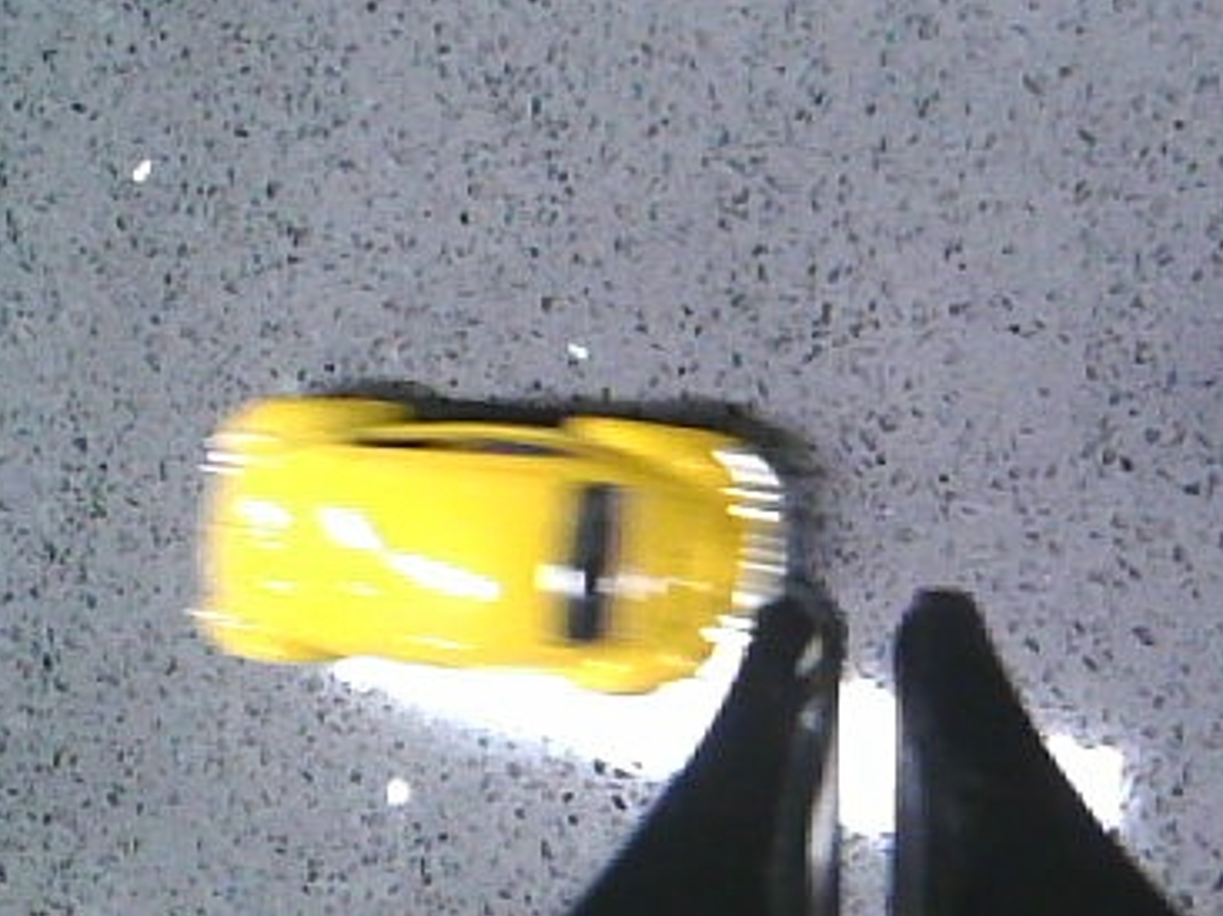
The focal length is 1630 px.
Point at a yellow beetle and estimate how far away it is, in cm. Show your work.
Position in the image: (583, 549)
Opposite edges: (483, 663), (503, 423)
Apparent size = √((503 − 483)² + (663 − 423)²) = 241 px
Real size ≈ 4.1 cm
Distance from the camera = focal length × real size ÷ apparent size = 1630 × 4.1 ÷ 241 = 27.7 cm
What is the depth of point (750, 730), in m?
0.094
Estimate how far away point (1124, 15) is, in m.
0.277
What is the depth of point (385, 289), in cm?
31.5
